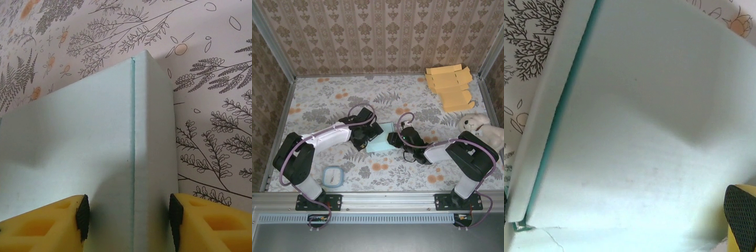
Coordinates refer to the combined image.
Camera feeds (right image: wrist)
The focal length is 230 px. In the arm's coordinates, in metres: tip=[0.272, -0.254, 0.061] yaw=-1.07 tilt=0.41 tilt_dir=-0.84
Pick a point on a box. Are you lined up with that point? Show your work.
Box: pixel (644, 120)
Where the gripper would land: (609, 187)
Gap right in the picture ≈ 0.017 m
Gap up in the picture ≈ 0.029 m
Picture right, in the arm's axes = (cos(yaw), sin(yaw)) = (cos(-1.07), sin(-1.07)) = (0.480, -0.877)
Picture up, in the arm's axes = (-sin(yaw), cos(yaw)) = (0.877, 0.480)
Move = gap right × picture right + gap up × picture up = 0.017 × (0.480, -0.877) + 0.029 × (0.877, 0.480) = (0.034, -0.001) m
Target = tip + move = (0.272, -0.254) + (0.034, -0.001) = (0.306, -0.255) m
Distance to move = √(0.034² + (-0.001)²) = 0.034 m
Lined up (within 0.02 m)? 0.034 ≥ 0.02, so no
